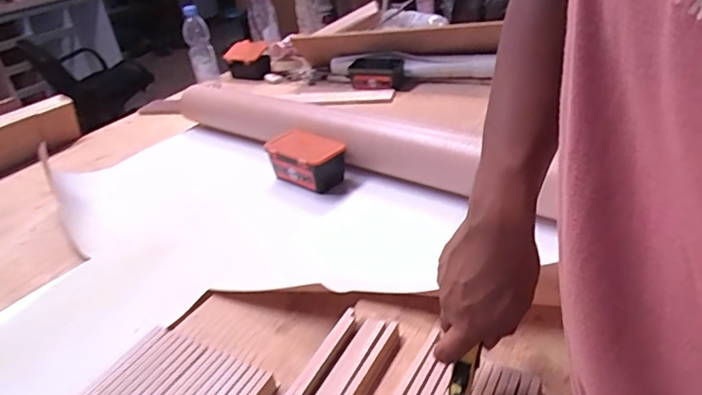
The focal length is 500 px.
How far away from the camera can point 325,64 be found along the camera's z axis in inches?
58.29

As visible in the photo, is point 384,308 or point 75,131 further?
point 75,131

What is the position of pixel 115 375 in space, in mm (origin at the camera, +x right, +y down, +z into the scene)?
(-254, 191, 536)

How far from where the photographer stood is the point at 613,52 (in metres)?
0.218

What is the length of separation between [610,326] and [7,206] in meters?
1.104

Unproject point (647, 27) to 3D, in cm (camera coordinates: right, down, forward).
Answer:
(11.3, -6.5, 19.0)

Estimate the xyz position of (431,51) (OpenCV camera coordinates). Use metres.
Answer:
(0.212, -0.383, 1.302)

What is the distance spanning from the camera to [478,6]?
52.15 inches

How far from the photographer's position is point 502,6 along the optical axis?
1244 mm

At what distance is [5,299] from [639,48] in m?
0.840

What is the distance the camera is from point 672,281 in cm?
21.8

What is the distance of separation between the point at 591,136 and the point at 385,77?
1.097 m

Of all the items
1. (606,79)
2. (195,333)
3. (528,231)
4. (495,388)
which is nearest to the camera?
(606,79)

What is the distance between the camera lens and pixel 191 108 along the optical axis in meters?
1.304

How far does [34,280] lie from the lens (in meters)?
0.754

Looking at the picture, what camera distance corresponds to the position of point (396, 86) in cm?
128.6

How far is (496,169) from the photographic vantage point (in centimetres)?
39.0

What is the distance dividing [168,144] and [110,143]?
229mm

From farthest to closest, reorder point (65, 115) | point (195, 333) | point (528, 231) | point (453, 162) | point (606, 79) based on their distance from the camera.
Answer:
point (65, 115) > point (453, 162) > point (195, 333) > point (528, 231) > point (606, 79)

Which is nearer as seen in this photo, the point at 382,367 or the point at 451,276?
the point at 451,276

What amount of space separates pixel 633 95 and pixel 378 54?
119.9cm

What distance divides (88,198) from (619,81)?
957 millimetres

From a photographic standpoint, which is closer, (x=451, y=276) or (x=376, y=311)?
(x=451, y=276)
